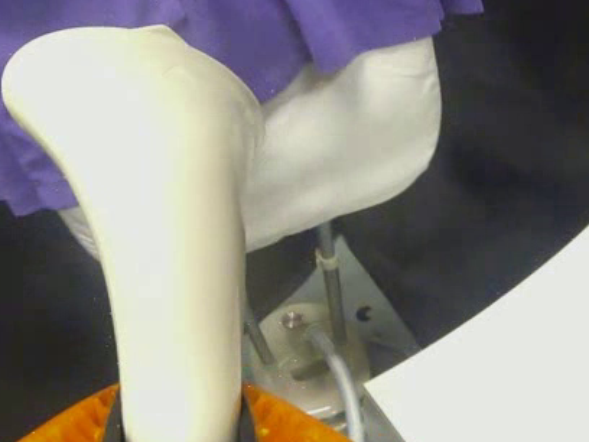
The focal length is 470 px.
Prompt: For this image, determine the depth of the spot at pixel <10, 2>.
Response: 218 mm.

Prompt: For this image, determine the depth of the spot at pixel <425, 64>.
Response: 330 mm.

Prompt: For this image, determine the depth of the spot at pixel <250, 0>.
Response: 257 mm.

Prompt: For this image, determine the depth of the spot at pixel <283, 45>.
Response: 280 mm.

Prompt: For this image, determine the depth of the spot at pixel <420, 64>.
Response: 328 mm.

